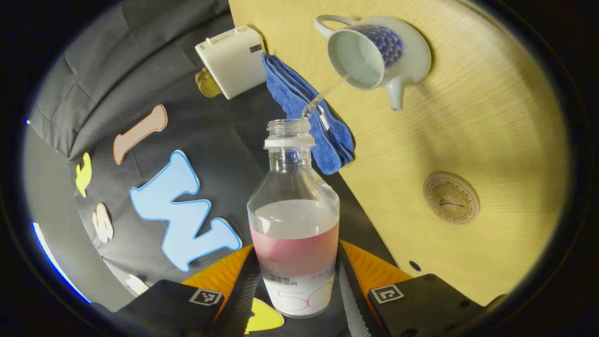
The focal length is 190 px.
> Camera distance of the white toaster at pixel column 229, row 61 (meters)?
Somewhere near 0.366 meters.
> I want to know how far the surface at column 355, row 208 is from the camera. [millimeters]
Its depth is about 535 millimeters.
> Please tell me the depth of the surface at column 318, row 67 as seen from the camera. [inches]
I'd say 11.2 inches.
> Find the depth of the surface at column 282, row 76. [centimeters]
The surface at column 282, row 76 sits about 38.4 centimeters away.
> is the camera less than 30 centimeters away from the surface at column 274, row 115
No.
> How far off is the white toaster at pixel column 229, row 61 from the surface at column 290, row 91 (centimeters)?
approx 19.0 centimeters
